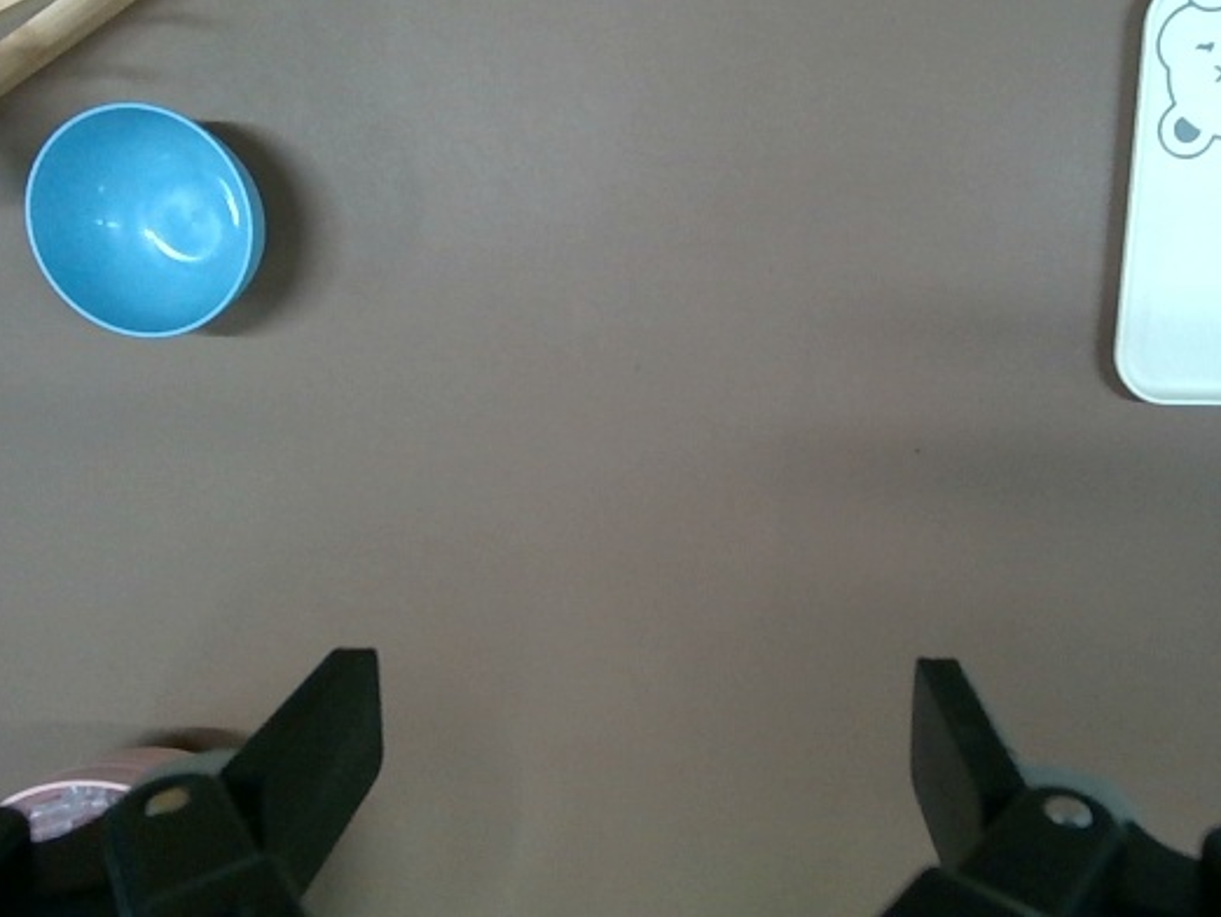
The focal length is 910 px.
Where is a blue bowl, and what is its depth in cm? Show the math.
Location: (143, 214)
Edges: (63, 297), (219, 142)
Span in pixels = sqrt((219 - 63)^2 + (297 - 142)^2) = 220 px
Real span: about 13.1 cm
Distance = focal length * real span / span in pixels = 910 * 13.1 / 220 = 54.2 cm
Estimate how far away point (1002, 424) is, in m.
0.59
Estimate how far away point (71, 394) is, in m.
0.60
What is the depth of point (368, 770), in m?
0.15
